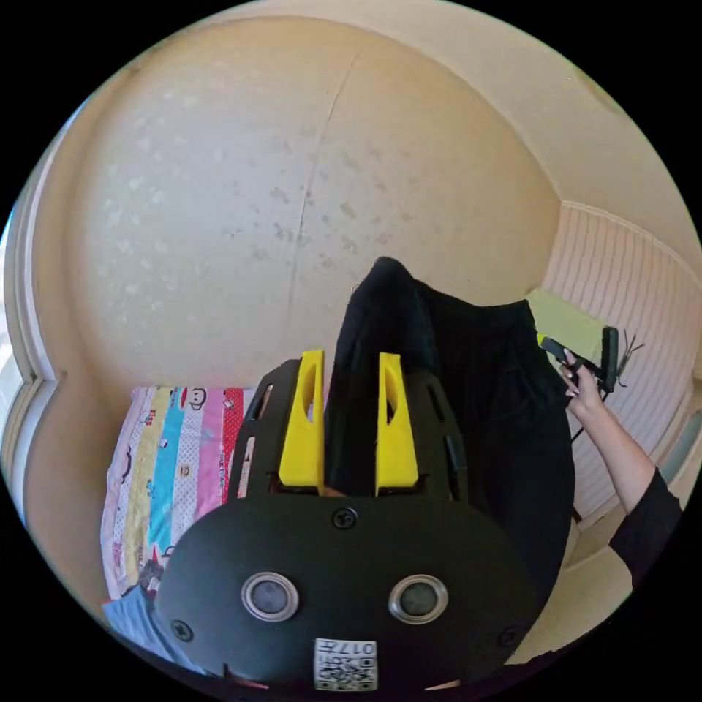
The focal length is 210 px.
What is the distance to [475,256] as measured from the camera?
1.165 metres

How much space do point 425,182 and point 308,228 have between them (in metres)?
0.661

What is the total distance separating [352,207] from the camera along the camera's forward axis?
2.573 ft

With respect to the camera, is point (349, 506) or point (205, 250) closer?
point (349, 506)

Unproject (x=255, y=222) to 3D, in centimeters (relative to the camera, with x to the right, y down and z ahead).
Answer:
(-40.7, -55.9, 68.8)

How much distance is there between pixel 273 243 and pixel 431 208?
83.1cm

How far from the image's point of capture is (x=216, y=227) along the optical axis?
633 mm

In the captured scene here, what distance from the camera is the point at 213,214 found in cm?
59.7

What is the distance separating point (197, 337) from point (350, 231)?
90.3 cm

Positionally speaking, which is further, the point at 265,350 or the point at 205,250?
the point at 265,350

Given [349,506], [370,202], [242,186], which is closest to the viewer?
[349,506]

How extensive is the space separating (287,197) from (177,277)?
23.36 inches

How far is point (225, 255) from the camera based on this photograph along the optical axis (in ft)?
2.348

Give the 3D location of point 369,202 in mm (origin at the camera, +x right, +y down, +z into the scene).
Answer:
(72, -714, 794)

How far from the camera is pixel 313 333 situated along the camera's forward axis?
42.61 inches

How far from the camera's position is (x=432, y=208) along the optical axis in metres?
0.895

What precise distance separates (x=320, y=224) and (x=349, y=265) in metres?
0.243

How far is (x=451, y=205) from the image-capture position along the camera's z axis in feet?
2.983

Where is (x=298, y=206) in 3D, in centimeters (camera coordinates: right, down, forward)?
(-23.2, -63.4, 71.2)

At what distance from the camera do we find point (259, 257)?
776mm

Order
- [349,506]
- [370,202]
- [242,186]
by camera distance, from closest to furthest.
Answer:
[349,506] < [242,186] < [370,202]

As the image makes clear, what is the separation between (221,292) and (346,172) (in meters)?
0.773
